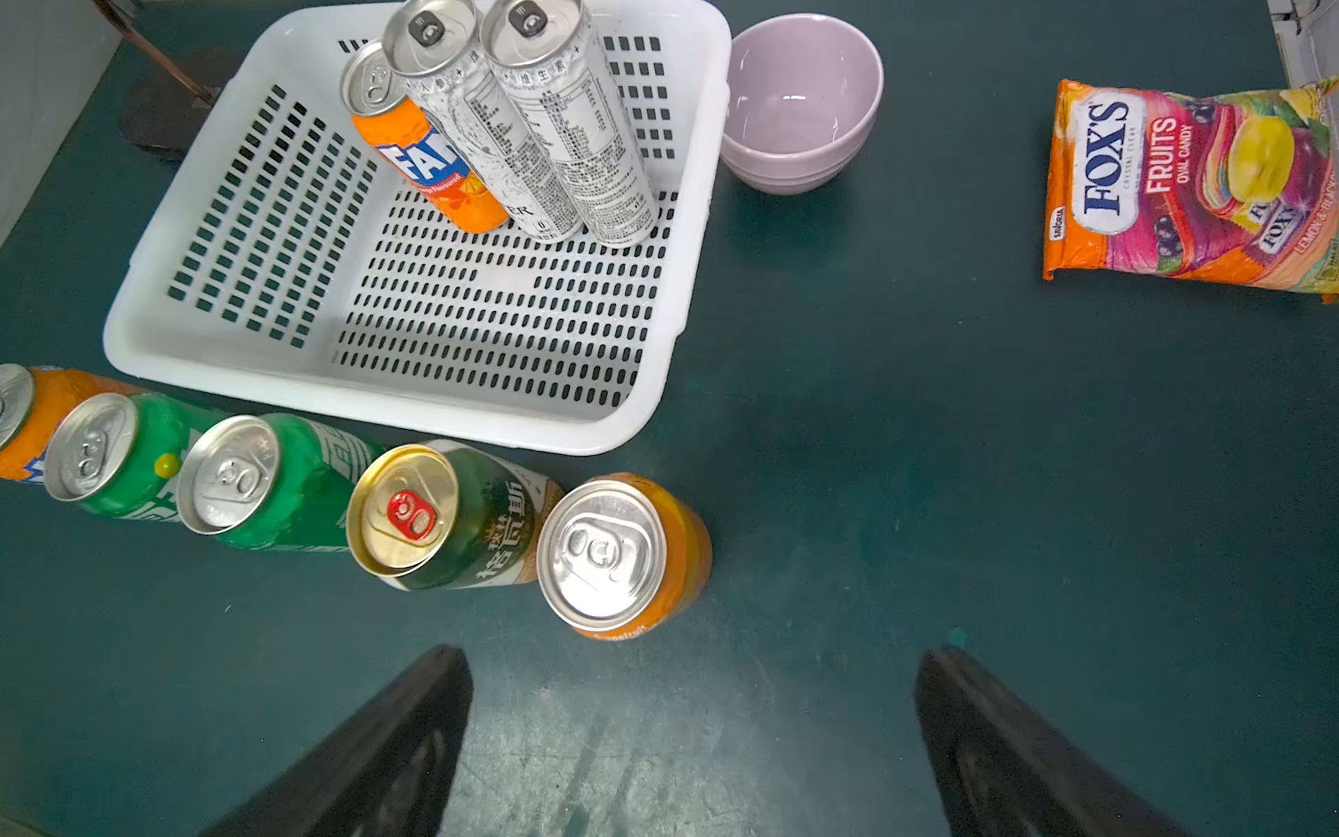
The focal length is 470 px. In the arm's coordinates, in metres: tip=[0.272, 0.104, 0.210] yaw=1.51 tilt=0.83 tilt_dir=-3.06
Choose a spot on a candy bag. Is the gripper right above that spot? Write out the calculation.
Candy bag: pixel (1189, 181)
Spot straight below the gripper: (735, 624)
Offset right in the picture ≈ 0.290 m
Offset up in the picture ≈ 0.243 m
Picture right, in the arm's axes = (cos(yaw), sin(yaw)) = (cos(1.51), sin(1.51)) = (0.061, 0.998)
Picture up, in the arm's axes = (-sin(yaw), cos(yaw)) = (-0.998, 0.061)
Move = offset right * picture right + offset up * picture up = 0.290 * (0.061, 0.998) + 0.243 * (-0.998, 0.061) = (-0.225, 0.304) m
Target = tip + move = (0.272, 0.104) + (-0.225, 0.304) = (0.047, 0.408) m
Length of the move = sqrt((-0.225)^2 + 0.304^2) = 0.378 m
Lined up (within 0.02 m)? 0.378 >= 0.02, so no
